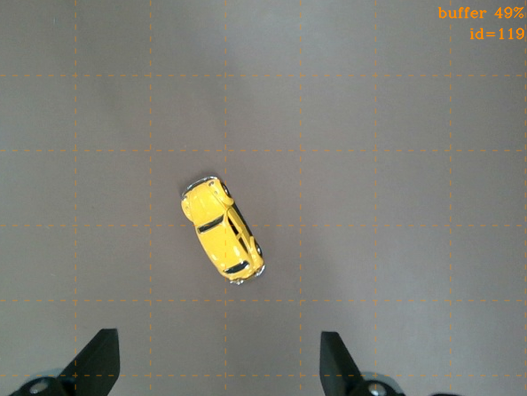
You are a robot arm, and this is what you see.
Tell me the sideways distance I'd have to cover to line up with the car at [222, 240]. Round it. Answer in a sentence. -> The arm's lateral step to align the jaws with the car at [222, 240] is 1 cm left.
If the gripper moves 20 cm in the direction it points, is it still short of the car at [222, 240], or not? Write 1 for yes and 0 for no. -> 0
